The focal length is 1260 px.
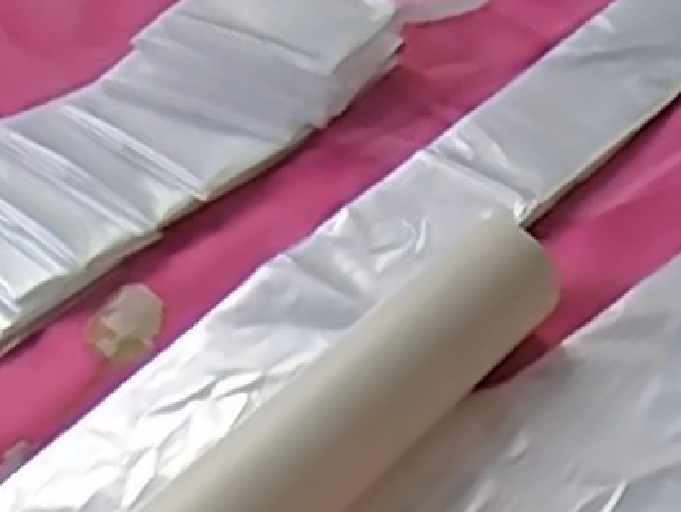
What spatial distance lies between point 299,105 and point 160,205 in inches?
2.85

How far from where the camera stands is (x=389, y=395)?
0.388m

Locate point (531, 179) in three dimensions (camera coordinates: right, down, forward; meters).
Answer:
(0.072, -0.029, 0.471)

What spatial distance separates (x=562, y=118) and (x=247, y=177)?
127 mm

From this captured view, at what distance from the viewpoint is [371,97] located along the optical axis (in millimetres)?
524

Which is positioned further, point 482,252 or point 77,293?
point 77,293

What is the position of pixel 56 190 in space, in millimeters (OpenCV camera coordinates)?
(-104, -24, 466)

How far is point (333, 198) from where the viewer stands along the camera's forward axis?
0.479m

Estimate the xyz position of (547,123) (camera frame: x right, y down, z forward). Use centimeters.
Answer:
(8.2, -5.2, 49.6)

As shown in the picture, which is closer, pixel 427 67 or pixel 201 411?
pixel 201 411

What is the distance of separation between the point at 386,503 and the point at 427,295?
6.6 centimetres

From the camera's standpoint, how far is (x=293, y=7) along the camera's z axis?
51.6 cm

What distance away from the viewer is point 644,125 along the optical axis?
1.636ft

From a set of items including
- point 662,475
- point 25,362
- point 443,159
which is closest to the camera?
point 662,475

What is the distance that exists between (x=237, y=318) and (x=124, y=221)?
2.36 inches

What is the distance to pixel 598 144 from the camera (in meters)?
0.485

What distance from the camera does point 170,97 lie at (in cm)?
50.4

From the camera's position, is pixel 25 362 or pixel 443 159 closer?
pixel 25 362

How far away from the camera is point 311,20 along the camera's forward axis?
0.511m

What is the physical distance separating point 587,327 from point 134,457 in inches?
6.04

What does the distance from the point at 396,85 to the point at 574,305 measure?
14.4 cm

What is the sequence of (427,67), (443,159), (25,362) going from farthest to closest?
1. (427,67)
2. (443,159)
3. (25,362)

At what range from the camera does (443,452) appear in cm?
38.7
